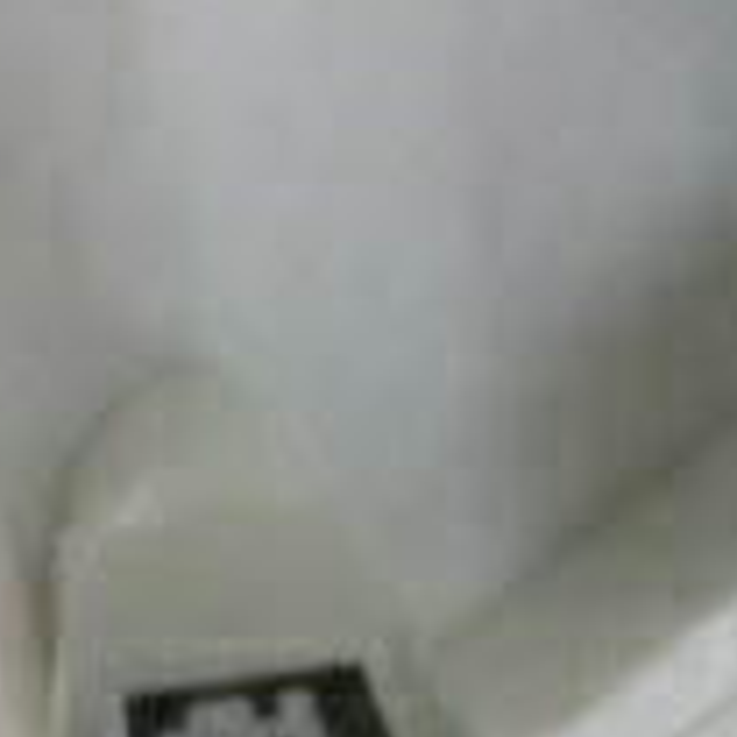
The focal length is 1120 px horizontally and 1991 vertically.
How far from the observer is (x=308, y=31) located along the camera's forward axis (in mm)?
142

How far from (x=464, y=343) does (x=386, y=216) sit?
0.015m

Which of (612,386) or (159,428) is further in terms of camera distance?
(612,386)

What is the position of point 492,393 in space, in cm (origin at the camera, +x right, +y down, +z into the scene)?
(1.6, 0.2, 15.3)

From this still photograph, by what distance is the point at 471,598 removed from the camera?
156 millimetres

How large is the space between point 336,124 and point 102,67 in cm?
3.0

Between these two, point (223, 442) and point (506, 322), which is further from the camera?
point (506, 322)

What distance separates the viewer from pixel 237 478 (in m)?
0.124

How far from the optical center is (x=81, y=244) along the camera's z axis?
5.44 inches

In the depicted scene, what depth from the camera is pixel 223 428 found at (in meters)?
0.135

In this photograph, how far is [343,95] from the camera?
0.144 meters

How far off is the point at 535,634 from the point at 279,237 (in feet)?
0.143

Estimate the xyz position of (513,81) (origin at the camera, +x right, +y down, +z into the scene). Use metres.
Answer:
(0.018, -0.020, 0.148)

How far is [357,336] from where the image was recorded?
148 mm

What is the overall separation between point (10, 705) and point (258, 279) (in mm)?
45

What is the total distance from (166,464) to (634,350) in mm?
66

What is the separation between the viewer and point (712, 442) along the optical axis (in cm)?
16.0

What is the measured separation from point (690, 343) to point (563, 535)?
22 millimetres

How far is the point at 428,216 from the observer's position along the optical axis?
0.486 ft

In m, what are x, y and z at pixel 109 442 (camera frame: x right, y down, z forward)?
(-0.032, 0.005, 0.138)
